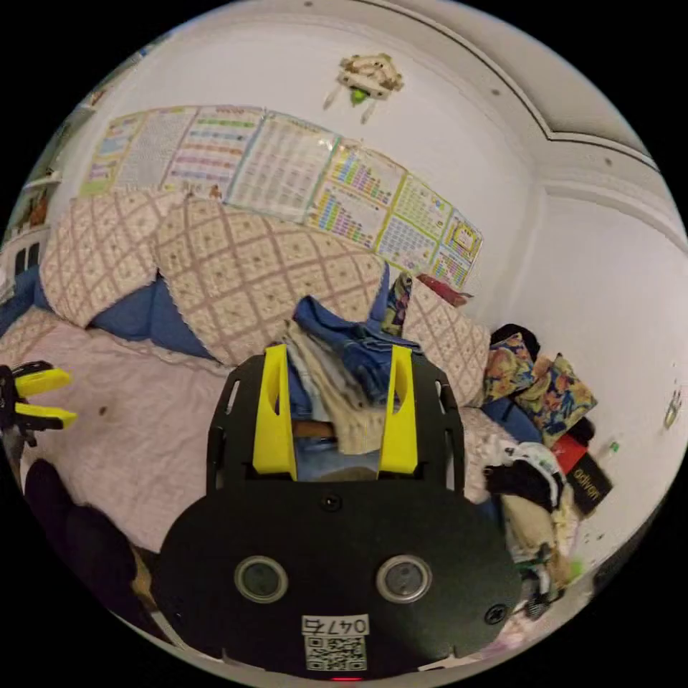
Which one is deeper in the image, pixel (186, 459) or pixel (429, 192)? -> Pixel (429, 192).
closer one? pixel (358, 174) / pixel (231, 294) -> Pixel (231, 294).
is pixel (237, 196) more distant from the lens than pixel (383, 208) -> Nope.
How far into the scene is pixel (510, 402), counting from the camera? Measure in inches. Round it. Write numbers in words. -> Forty-seven inches.
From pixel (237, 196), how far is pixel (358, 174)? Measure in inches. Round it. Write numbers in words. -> Twenty-nine inches.
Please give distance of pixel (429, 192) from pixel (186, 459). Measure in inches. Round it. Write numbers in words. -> Seventy-three inches.
